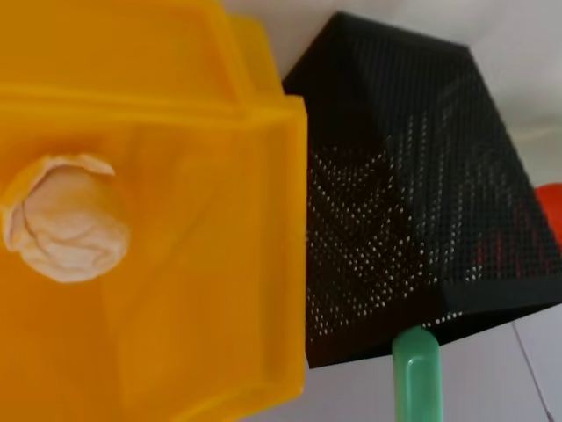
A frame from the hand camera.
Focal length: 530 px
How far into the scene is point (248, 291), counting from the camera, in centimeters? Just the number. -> 14.3
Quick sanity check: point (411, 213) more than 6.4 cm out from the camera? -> yes
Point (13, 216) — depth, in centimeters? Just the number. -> 20.1
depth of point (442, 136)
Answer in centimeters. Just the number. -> 18.3
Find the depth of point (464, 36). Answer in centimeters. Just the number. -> 21.7
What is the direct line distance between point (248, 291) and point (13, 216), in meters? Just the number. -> 0.111
